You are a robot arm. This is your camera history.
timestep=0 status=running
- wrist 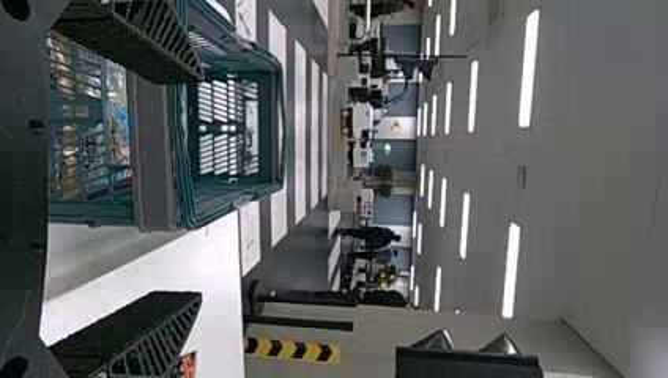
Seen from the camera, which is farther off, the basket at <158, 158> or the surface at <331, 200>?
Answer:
the surface at <331, 200>
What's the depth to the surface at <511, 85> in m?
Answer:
4.46 m
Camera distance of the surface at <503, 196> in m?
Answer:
4.59 m
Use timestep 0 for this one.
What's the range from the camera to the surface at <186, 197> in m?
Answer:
0.28 m
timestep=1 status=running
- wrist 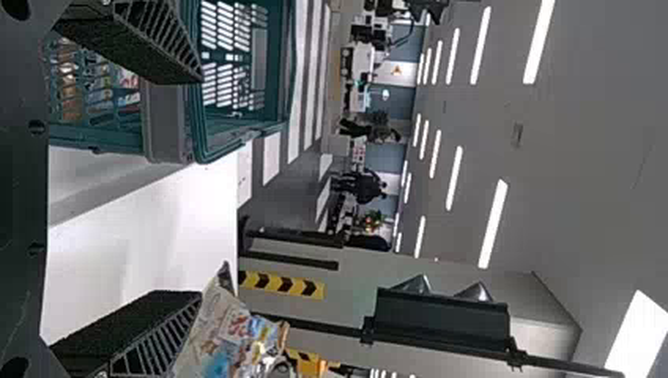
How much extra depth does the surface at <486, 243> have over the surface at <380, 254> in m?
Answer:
1.10 m
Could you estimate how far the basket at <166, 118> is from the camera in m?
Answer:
0.25 m
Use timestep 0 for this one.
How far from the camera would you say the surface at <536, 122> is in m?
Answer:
3.69 m
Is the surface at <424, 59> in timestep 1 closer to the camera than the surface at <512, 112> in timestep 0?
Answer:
no
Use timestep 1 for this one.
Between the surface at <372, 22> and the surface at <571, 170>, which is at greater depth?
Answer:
the surface at <372, 22>
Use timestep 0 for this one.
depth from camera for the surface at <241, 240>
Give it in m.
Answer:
2.68 m
